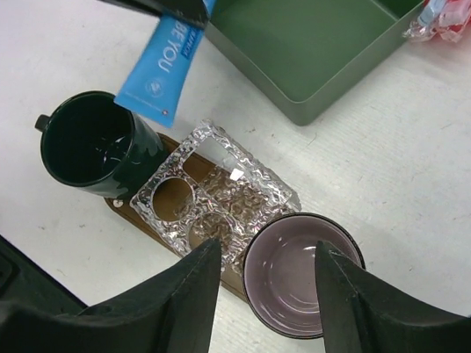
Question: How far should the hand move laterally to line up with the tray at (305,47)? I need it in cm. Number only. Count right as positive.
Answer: 4.1

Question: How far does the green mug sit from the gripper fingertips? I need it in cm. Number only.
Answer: 29.4

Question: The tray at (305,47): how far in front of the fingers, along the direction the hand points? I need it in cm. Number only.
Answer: 32.6

